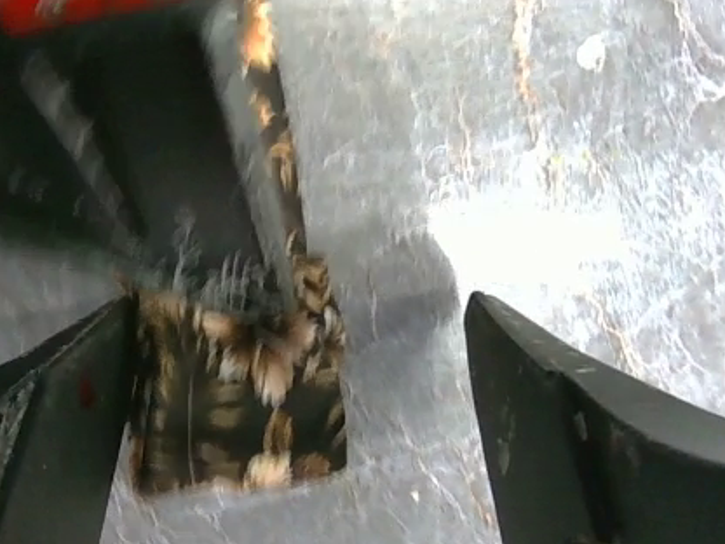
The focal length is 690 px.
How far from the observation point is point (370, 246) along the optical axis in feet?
0.512

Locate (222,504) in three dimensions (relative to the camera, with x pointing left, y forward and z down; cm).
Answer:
(3.4, 16.8, 5.7)

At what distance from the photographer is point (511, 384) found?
121 millimetres

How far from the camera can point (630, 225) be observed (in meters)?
0.166

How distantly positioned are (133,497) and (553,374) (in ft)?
0.360

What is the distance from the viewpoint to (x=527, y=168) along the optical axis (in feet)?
0.516

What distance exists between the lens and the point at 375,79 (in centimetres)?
14.6

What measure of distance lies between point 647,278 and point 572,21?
64mm

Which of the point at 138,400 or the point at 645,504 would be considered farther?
the point at 138,400

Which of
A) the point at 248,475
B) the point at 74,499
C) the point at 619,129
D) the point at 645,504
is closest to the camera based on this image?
the point at 645,504

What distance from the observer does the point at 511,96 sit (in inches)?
5.99

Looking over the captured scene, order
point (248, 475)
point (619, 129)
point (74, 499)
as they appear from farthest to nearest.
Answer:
point (619, 129) → point (248, 475) → point (74, 499)

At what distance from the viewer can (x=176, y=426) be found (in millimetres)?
131

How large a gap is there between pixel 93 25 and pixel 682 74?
0.454 ft

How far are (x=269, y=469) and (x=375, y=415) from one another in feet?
0.140

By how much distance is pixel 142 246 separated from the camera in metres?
0.114

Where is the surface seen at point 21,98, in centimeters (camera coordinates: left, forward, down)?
(4.5, 8.6, -2.3)

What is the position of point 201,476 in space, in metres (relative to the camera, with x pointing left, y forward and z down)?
(0.031, 0.131, 0.039)

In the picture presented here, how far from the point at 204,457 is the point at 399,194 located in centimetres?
6.9

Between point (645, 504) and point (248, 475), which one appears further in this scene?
point (248, 475)

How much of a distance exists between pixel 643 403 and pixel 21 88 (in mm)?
89

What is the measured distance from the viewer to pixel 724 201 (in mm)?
169
